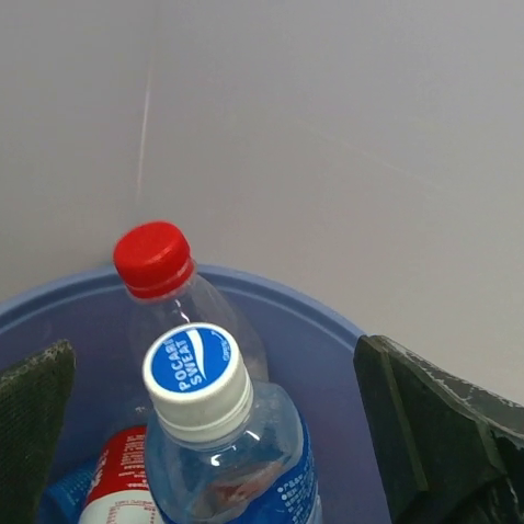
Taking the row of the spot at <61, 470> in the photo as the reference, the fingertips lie above it.
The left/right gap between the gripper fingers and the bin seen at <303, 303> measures 3.7 centimetres right.
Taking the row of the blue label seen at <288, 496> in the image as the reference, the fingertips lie above it.
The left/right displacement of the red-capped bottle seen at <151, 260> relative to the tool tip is 3.0 centimetres left.
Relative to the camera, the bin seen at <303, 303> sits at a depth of 25.0 centimetres.
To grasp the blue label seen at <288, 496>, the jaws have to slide right.
